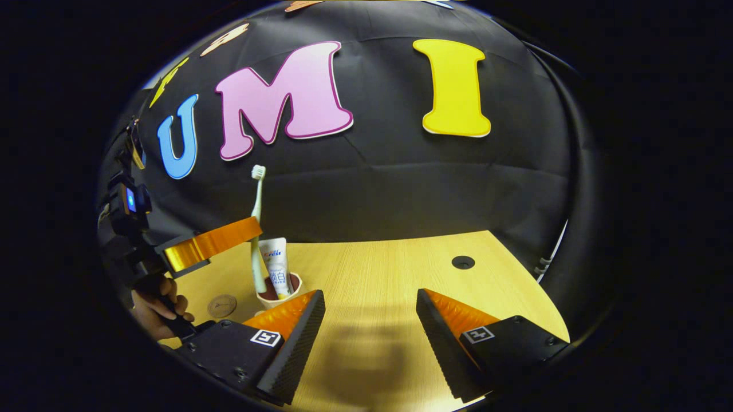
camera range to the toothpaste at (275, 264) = 24.3 centimeters
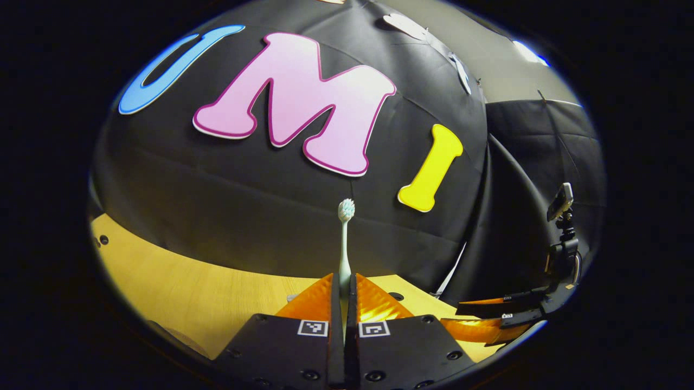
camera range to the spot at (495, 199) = 60.4 centimeters
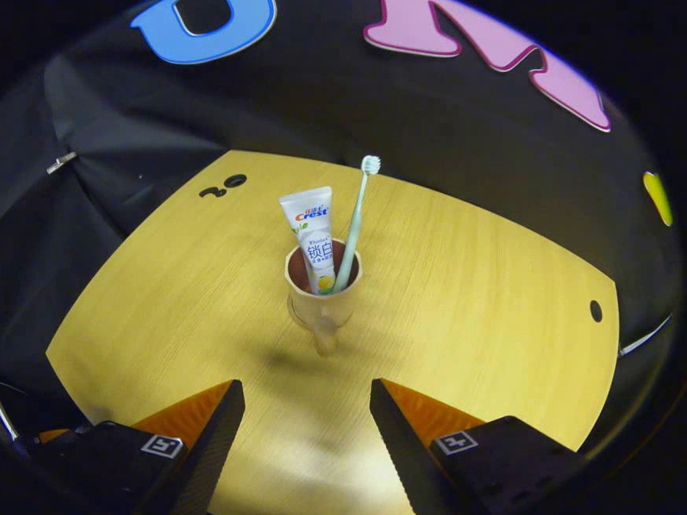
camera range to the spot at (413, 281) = 36.0 centimeters
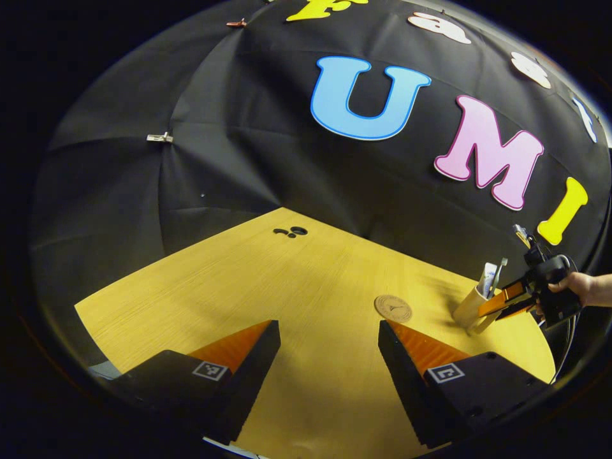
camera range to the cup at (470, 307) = 32.3 centimeters
